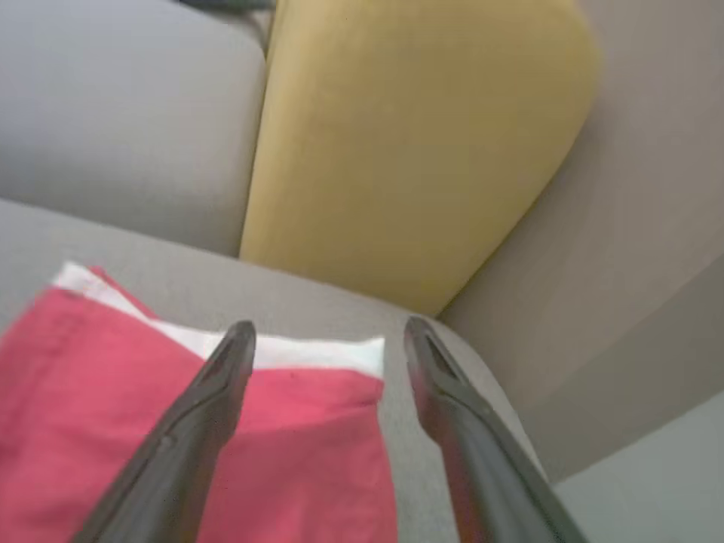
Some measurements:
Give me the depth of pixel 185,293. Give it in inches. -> The depth is 10.5 inches.
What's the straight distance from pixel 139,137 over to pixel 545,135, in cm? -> 46.3 centimetres
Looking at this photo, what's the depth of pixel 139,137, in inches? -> About 17.6 inches.
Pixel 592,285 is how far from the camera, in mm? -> The depth is 394 millimetres.
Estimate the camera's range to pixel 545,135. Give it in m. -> 0.403 metres.
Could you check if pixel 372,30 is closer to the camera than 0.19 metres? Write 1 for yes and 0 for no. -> 0
